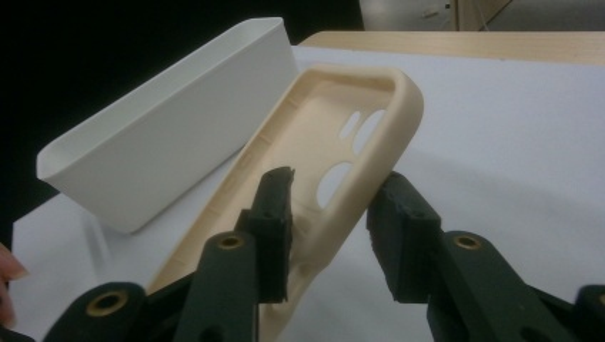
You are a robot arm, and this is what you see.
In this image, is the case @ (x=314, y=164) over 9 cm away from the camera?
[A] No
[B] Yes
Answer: [B]
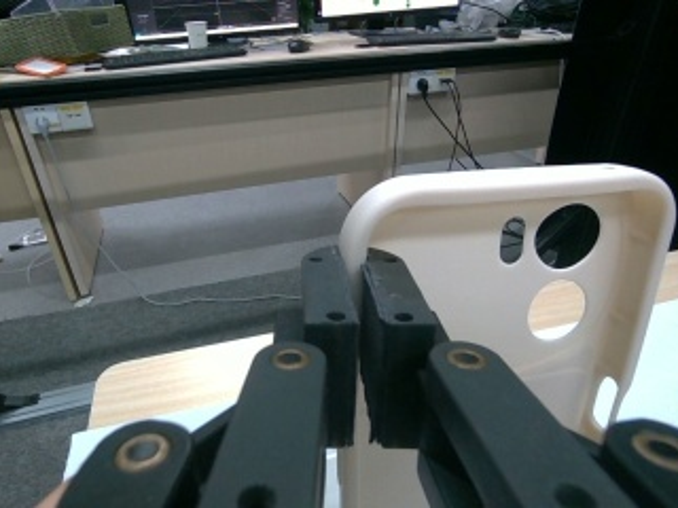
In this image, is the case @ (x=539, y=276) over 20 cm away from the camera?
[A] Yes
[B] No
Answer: [B]
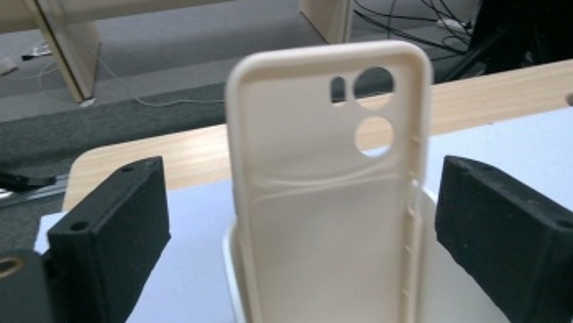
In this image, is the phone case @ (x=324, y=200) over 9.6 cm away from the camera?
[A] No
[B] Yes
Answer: [B]
